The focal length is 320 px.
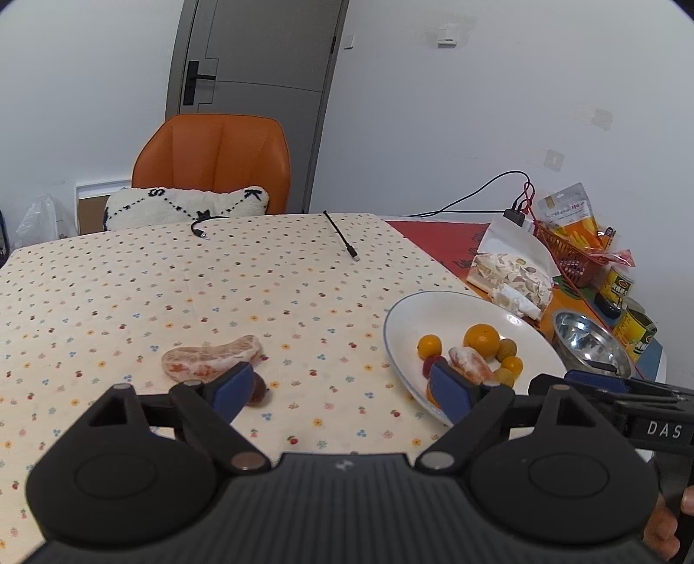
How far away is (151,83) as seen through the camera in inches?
43.50

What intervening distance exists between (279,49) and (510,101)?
1.21 m

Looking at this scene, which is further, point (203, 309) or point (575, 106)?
point (575, 106)

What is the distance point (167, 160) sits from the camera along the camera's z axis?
2.553 ft

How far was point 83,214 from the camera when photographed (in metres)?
1.17

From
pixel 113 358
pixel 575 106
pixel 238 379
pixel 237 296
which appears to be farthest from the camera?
pixel 575 106

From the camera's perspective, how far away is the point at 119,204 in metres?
0.69

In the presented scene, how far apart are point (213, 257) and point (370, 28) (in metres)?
1.52

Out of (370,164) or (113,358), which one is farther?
(370,164)

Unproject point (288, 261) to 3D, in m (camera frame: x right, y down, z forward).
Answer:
(-0.075, -0.038, 0.434)

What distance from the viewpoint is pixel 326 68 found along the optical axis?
1510 mm

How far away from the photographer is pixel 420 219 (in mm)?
743

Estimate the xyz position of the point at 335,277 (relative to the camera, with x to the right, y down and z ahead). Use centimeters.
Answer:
(-1.1, -1.7, 42.4)

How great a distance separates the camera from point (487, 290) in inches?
18.51

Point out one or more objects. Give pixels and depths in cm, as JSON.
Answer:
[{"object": "dotted tablecloth", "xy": [174, 295], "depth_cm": 32.5}]

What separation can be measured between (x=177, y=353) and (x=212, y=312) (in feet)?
0.26

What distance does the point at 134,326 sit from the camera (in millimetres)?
271

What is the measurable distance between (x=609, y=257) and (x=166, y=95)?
5.974ft
